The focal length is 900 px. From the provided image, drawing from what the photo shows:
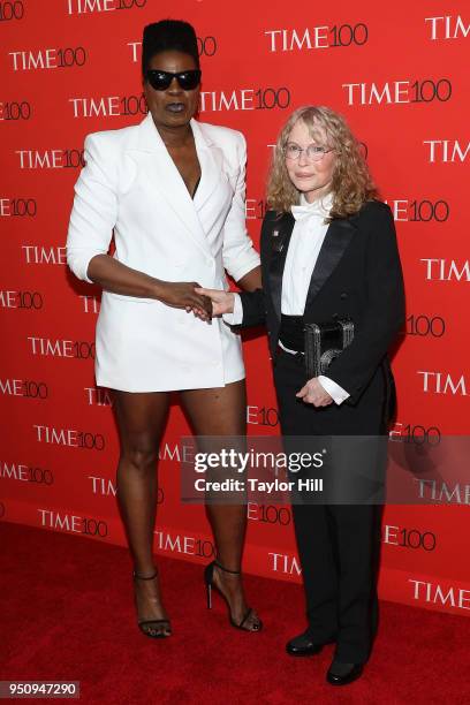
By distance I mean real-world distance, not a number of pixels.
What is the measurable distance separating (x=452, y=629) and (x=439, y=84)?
173 centimetres

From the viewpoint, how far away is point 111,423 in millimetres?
3594

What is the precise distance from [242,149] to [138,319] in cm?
66

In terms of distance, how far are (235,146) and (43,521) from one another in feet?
6.18

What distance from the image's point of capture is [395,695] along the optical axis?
8.45 ft

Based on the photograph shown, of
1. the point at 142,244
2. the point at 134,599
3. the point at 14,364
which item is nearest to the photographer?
the point at 142,244

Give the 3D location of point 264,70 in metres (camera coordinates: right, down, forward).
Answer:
(0.10, -0.93, 2.96)

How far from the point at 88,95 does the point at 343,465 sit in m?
1.70

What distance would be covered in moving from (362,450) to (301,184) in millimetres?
741

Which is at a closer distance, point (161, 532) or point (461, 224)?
point (461, 224)

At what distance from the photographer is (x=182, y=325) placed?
2.73 meters

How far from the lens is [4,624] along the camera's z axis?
2.99 metres

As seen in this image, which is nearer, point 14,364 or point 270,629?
point 270,629

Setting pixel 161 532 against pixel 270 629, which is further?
pixel 161 532

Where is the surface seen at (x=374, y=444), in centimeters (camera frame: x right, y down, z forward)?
(39, 25, 248)

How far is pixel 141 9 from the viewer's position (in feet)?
10.2

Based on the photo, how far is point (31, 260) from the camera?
358cm

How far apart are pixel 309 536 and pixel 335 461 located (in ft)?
1.00

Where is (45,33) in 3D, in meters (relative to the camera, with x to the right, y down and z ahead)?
(-0.70, -1.18, 3.32)

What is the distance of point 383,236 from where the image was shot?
2.32m

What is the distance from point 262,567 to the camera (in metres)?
3.40

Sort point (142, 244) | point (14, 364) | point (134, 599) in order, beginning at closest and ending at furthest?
point (142, 244), point (134, 599), point (14, 364)

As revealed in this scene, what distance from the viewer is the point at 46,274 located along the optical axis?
140 inches
